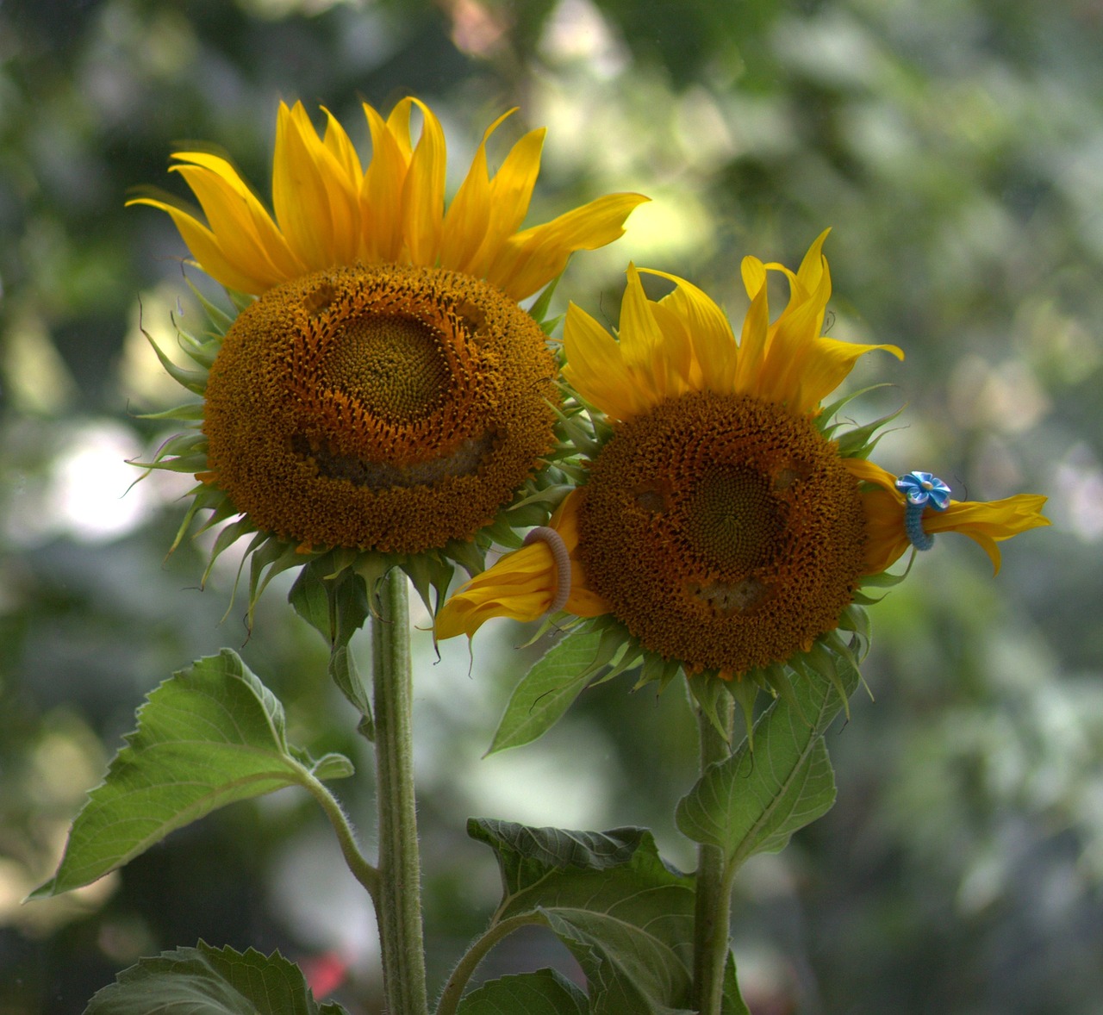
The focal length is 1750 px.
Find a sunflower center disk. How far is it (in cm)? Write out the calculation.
Location: (378, 407)
Endpoints: (203, 431), (554, 388)
Span in pixels = √((554 − 203)² + (431 − 388)²) = 354 px
True span ≈ 13.1 cm
Depth = focal length × true span / span in pixels = 1750 × 13.1 / 354 = 64.8 cm
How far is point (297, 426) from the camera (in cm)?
63.7
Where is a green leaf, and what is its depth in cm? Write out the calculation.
Location: (185, 766)
Endpoints: (31, 893), (276, 700)
Span in pixels = √((276 − 31)² + (893 − 700)²) = 312 px
True span ≈ 13.1 cm
Depth = focal length × true span / span in pixels = 1750 × 13.1 / 312 = 73.5 cm
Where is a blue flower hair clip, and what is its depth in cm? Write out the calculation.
Location: (920, 501)
Endpoints: (918, 549), (924, 472)
Span in pixels = √((924 − 918)² + (549 − 472)²) = 77 px
True span ≈ 2.8 cm
Depth = focal length × true span / span in pixels = 1750 × 2.8 / 77 = 63.6 cm
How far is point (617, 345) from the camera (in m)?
0.66
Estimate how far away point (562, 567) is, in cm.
64.1
